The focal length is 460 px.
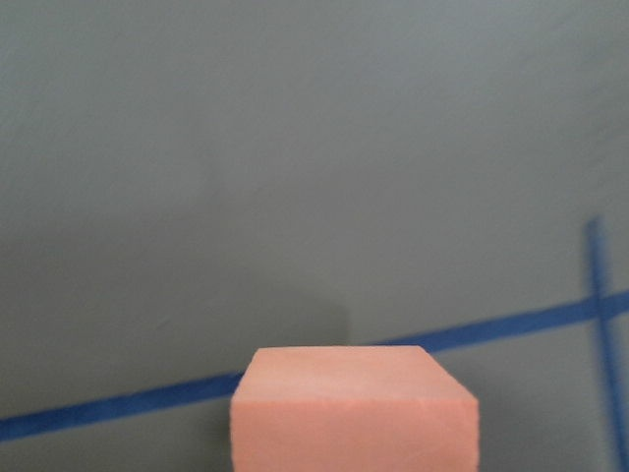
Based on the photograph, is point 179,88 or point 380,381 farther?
point 179,88

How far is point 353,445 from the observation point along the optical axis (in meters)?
0.110

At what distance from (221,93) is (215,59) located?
15mm

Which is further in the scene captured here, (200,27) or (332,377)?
(200,27)

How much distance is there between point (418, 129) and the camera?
19.5 centimetres

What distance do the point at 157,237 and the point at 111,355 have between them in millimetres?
52

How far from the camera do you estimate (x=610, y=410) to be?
0.195 metres

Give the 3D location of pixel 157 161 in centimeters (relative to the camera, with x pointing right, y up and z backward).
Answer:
(-6.6, 3.2, -19.1)

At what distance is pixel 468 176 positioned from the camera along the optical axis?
0.640 ft

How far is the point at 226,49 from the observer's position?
0.193 meters

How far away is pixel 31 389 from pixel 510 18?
0.838 feet

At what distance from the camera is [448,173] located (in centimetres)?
19.5

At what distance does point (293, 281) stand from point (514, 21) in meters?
0.147

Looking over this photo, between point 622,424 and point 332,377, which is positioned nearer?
point 332,377

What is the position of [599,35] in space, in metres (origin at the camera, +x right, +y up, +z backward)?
(0.124, 0.088, -0.198)

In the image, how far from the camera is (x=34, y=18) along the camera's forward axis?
0.624ft

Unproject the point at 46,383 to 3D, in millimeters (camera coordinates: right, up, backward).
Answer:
(-111, -59, -188)

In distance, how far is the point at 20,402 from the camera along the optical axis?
7.36 inches

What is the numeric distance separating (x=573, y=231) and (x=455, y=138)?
65 millimetres

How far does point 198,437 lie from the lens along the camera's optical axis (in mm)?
189

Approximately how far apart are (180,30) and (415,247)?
0.442ft
